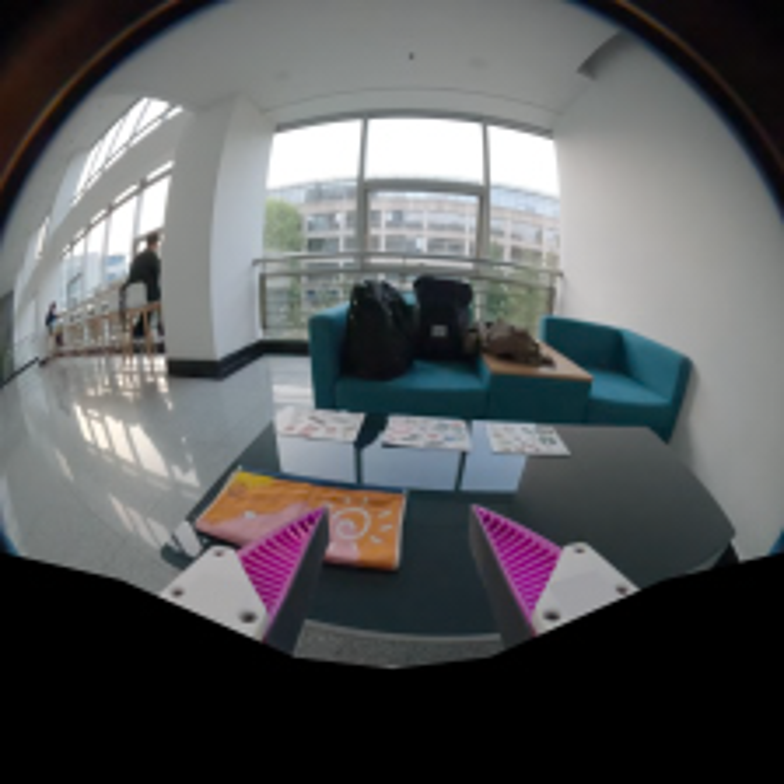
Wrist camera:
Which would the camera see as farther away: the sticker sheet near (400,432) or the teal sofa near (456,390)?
The teal sofa.
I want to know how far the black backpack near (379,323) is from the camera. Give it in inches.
44.3 inches.
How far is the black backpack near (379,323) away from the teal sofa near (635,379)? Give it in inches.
57.6 inches.
